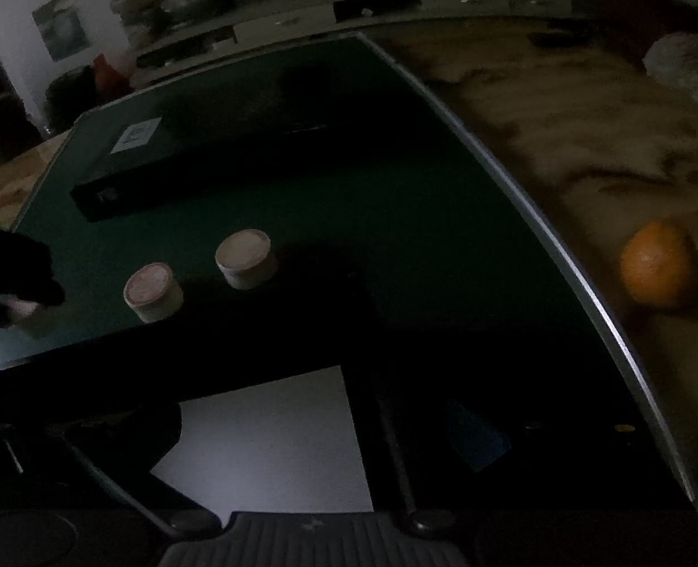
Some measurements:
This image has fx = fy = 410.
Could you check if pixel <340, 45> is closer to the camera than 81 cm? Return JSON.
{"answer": true}
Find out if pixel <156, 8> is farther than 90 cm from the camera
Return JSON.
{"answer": true}
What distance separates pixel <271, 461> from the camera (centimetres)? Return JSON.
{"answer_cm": 20.3}
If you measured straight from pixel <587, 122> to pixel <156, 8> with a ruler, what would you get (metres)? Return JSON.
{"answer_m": 1.878}
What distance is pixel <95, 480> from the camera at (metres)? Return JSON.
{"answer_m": 0.062}
